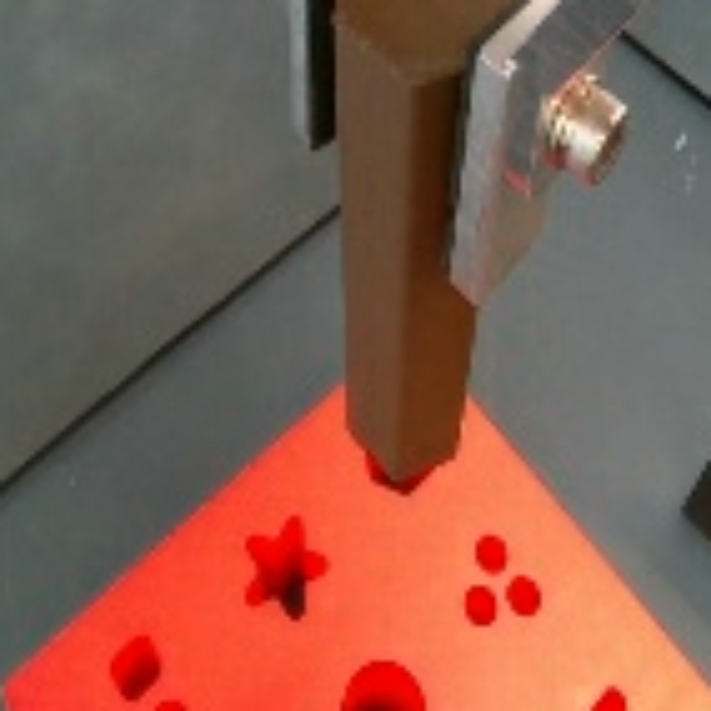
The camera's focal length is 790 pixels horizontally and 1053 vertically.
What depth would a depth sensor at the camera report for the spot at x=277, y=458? approximately 37.9 centimeters
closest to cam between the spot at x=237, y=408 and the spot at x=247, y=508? the spot at x=247, y=508
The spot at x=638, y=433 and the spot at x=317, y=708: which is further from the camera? the spot at x=638, y=433
